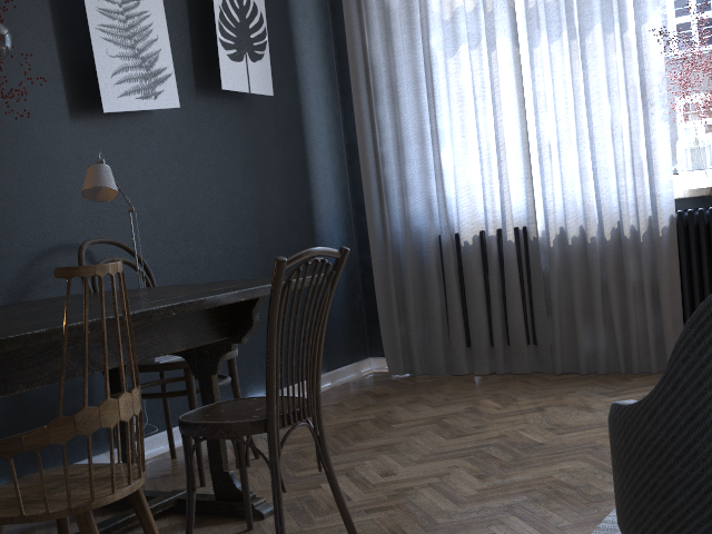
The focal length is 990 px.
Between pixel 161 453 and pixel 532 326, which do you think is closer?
pixel 161 453

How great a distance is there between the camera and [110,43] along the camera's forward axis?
392cm

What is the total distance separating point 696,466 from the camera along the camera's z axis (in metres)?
1.23

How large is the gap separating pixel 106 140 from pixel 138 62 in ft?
1.15

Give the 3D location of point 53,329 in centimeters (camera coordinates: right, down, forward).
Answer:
(-64, 13, 207)

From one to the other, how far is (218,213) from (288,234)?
1.87 feet

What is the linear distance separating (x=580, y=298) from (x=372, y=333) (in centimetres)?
132

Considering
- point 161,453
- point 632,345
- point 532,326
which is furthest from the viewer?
point 532,326

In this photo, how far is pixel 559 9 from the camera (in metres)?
4.72

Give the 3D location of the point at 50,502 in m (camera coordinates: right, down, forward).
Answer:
(-0.63, 0.48, 1.98)

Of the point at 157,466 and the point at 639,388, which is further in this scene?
the point at 639,388

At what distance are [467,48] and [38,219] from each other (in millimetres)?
2399

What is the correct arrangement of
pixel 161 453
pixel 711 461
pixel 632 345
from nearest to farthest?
pixel 711 461, pixel 161 453, pixel 632 345

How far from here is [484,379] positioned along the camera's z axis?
4965 mm

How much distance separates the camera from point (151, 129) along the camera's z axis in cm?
423

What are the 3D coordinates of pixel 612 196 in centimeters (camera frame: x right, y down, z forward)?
(120, -33, 469)

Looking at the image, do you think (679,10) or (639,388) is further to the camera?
(679,10)

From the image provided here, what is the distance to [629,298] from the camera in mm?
4646

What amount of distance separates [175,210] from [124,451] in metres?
1.36

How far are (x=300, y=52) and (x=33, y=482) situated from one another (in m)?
3.53

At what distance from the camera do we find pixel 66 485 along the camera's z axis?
192 cm

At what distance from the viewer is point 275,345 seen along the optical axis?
244cm

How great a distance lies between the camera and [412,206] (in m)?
5.26
